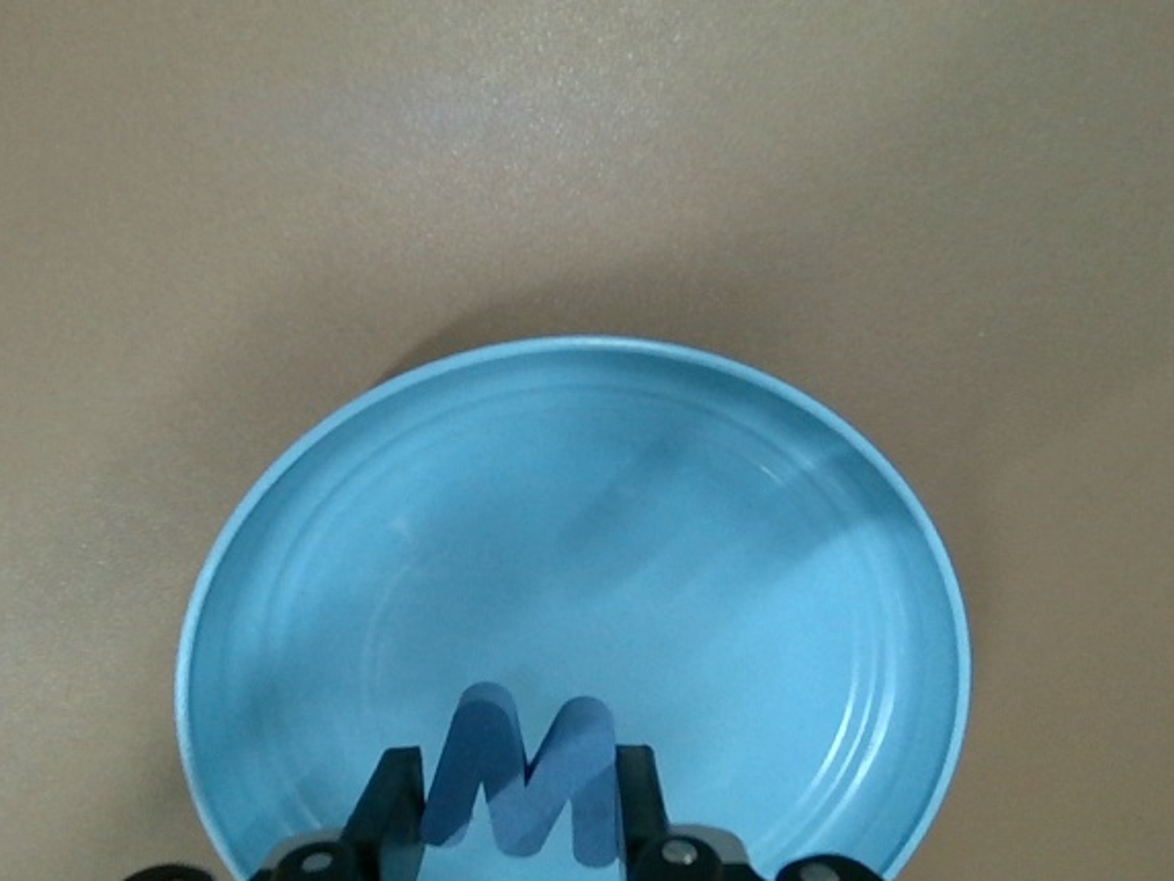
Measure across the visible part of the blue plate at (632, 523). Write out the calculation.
True size ≈ 18.3 cm
Edge pixels: (191, 607), (961, 607)
Size in the image = 961 - 191 = 770 px
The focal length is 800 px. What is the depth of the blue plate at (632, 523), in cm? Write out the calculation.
Distance from the camera = focal length × true size / size in the image = 800 × 18.3 / 770 = 19.0 cm
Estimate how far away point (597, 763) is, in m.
0.142
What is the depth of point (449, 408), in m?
0.187
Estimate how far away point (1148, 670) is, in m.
0.231
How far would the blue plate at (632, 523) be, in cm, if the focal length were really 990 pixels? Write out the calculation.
Distance from the camera = focal length × true size / size in the image = 990 × 18.3 / 770 = 23.5 cm
